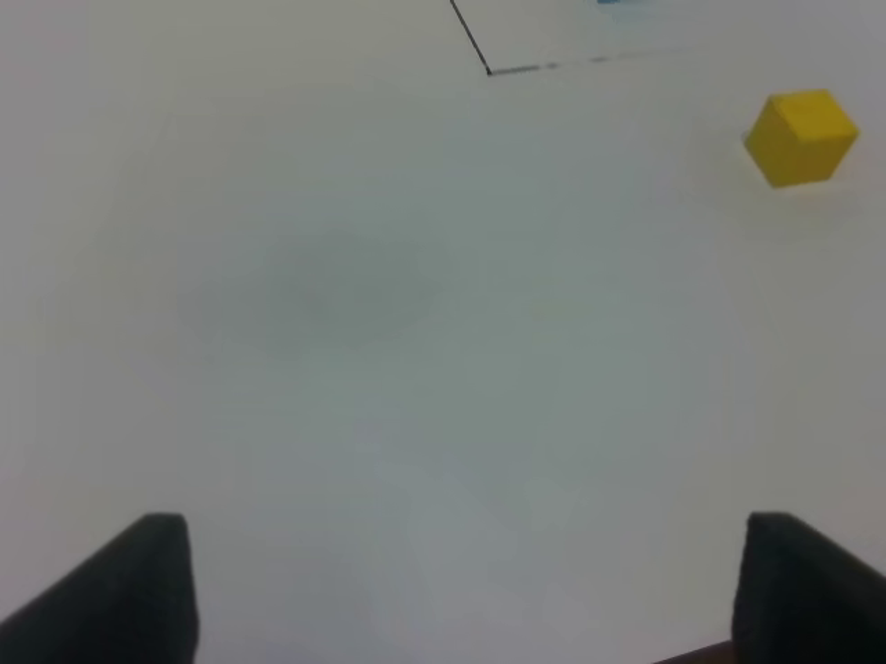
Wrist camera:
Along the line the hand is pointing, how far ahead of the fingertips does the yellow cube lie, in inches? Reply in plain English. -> 14.2 in forward.
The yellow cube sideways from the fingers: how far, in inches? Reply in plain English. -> Around 7.4 in right.
